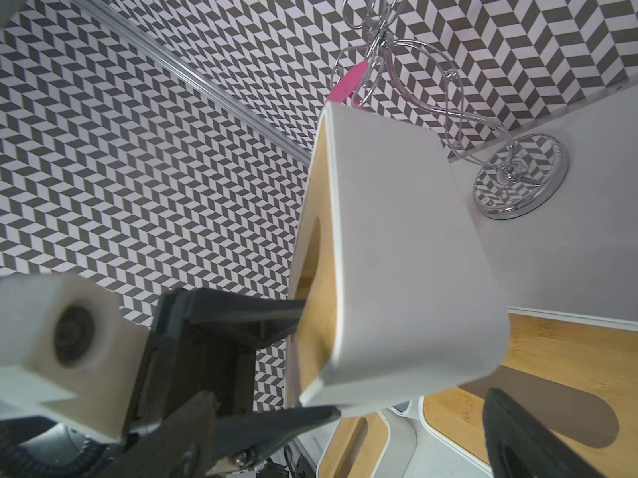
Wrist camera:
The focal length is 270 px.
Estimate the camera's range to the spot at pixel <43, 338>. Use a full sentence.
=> From where the picture was taken, the spot at pixel <43, 338> is about 8.8 cm away.
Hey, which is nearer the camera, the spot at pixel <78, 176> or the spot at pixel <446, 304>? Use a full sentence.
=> Of the spot at pixel <78, 176> and the spot at pixel <446, 304>, the one in front from the camera's view is the spot at pixel <446, 304>.
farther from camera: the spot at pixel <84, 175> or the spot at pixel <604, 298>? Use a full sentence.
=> Between the spot at pixel <84, 175> and the spot at pixel <604, 298>, the more distant from the lens is the spot at pixel <84, 175>.
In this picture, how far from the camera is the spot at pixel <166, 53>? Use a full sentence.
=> Relative to the camera, the spot at pixel <166, 53> sits at a depth of 73.4 cm.
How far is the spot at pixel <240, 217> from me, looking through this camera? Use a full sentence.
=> The distance between the lens and the spot at pixel <240, 217> is 79.9 cm.
